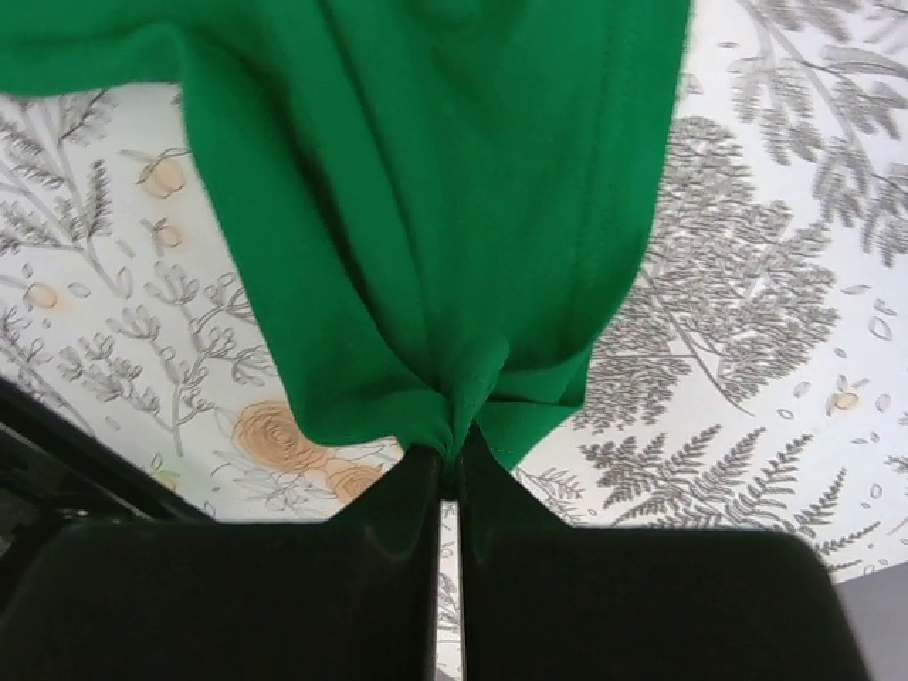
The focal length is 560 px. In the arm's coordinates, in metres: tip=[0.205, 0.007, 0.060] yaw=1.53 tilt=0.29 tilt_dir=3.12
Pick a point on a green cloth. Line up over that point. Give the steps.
Green cloth: at (430, 170)
Where the gripper would land: (451, 358)
Gap right in the picture ~ -0.005 m
Gap up in the picture ~ 0.054 m
Picture right, in the arm's axes = (cos(yaw), sin(yaw)) = (cos(1.53), sin(1.53)) = (0.041, 0.999)
Picture up, in the arm's axes = (-sin(yaw), cos(yaw)) = (-0.999, 0.041)
Move = gap right * picture right + gap up * picture up = -0.005 * (0.041, 0.999) + 0.054 * (-0.999, 0.041) = (-0.054, -0.003) m
New position = tip + move = (0.205, 0.007) + (-0.054, -0.003) = (0.151, 0.004) m
Length of the move = sqrt((-0.054)**2 + (-0.003)**2) = 0.054 m
Already lined up (within 0.02 m)? 0.054 >= 0.02, so no
